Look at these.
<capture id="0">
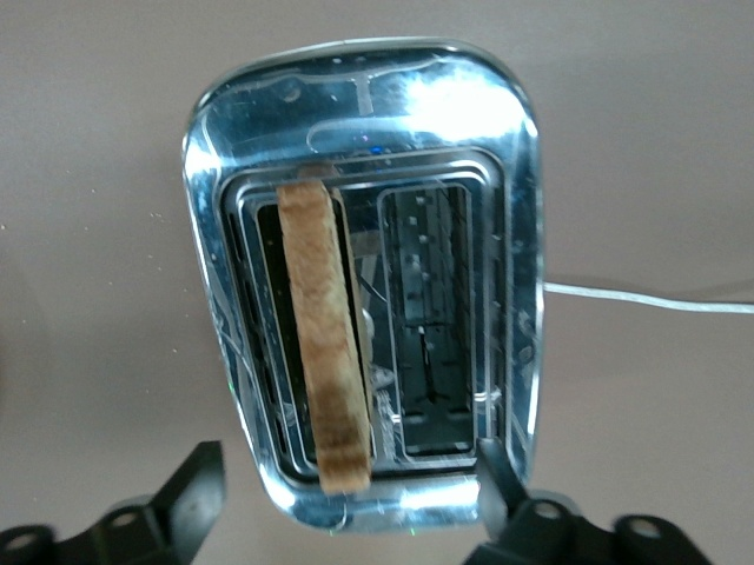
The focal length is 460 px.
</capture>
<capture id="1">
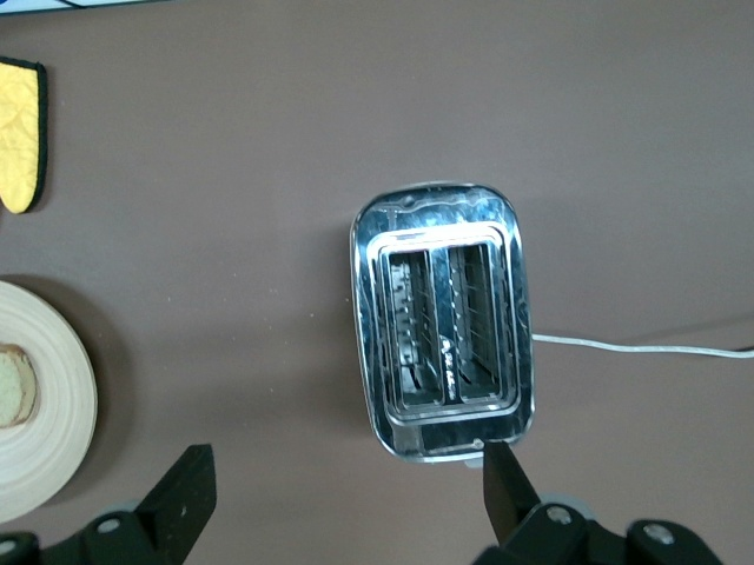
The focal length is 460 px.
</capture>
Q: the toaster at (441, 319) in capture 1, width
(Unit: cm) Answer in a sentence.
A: Side to side, the width of the toaster at (441, 319) in capture 1 is about 15 centimeters.
